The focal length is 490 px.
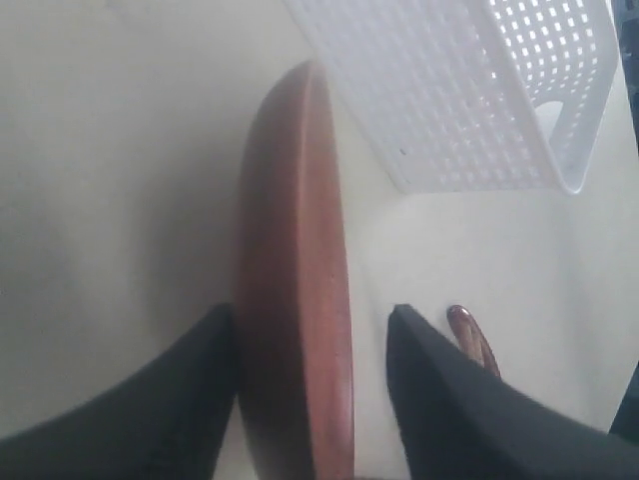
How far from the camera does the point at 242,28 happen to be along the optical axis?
22.3 cm

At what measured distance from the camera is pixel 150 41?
192mm

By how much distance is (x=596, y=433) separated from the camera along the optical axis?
0.066m

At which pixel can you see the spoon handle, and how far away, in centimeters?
[469, 334], 31.0 centimeters

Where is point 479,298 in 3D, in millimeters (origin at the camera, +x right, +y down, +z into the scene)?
(111, 55, 338)

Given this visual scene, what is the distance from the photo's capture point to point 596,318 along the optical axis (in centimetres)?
51.1

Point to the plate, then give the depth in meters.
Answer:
(295,251), 0.091 meters

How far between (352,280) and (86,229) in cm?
12.8

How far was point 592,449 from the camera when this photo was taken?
60mm

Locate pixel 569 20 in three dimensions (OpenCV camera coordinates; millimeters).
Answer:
(155, -122, 307)

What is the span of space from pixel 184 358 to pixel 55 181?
10.7 cm

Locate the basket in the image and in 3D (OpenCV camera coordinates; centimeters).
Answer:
(459, 100), at (6.2, -5.1, 21.4)

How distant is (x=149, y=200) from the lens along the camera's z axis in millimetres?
184

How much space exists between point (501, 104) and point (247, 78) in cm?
11.0

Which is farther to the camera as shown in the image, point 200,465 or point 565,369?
point 565,369

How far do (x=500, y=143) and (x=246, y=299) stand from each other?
16.3cm

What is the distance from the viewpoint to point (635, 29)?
1096mm

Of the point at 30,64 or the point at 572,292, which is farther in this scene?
the point at 572,292

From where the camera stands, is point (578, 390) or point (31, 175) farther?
point (578, 390)

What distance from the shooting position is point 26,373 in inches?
5.93
